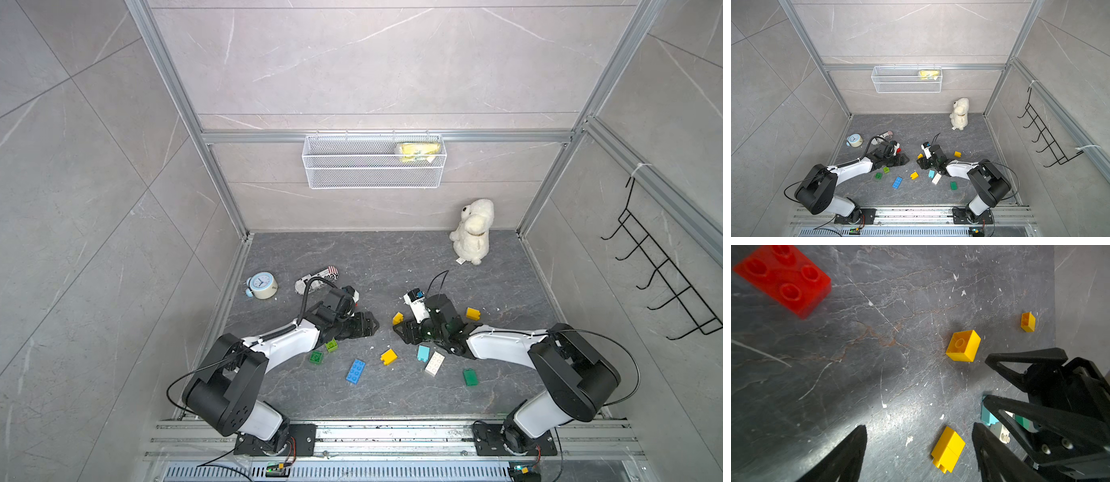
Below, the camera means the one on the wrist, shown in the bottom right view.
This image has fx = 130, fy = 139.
Q1. I'm curious how wide the yellow brick seen at [948, 450] is. Report lengths in cm. Round it.
A1. 3cm.

Q2. Give me the depth of the yellow brick seen at [948, 450]. Report lengths in cm. Round it.
A2. 16cm.

